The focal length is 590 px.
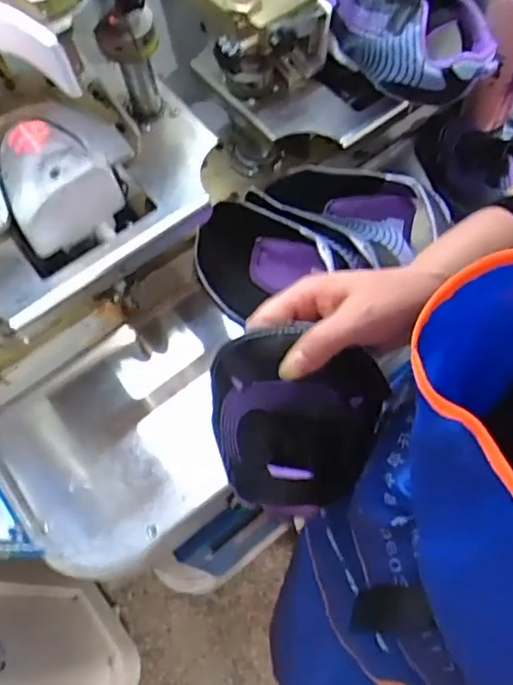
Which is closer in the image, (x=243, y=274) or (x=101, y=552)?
(x=101, y=552)

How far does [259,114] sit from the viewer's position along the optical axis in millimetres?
659

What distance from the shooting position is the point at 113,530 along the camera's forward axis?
0.62m

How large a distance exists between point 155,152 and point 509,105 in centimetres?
47.0

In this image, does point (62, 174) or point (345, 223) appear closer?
point (62, 174)

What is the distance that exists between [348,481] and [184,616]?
3.500ft

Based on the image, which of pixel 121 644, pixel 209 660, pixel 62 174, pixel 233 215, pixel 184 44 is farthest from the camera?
pixel 209 660

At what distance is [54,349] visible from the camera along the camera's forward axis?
715 millimetres

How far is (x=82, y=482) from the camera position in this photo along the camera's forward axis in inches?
25.61

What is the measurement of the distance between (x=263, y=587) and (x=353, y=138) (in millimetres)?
1068

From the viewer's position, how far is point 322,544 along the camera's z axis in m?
0.64

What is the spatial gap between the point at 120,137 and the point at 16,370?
0.30 m

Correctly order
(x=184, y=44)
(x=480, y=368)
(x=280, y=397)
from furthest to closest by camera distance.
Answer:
(x=184, y=44)
(x=280, y=397)
(x=480, y=368)

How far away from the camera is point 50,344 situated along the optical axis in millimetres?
715

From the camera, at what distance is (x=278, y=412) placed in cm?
42.0

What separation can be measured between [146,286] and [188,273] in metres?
0.06

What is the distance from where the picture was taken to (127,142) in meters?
0.58

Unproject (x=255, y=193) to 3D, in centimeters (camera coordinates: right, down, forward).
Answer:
(-0.1, -17.1, 67.3)

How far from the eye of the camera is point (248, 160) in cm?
76.5

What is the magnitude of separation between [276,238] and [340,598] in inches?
15.41

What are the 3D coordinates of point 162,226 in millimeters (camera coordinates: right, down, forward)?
(-87, -108, 546)

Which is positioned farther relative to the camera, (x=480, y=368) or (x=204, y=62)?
(x=204, y=62)

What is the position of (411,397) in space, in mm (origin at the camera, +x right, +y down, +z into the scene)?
(112, 39, 425)
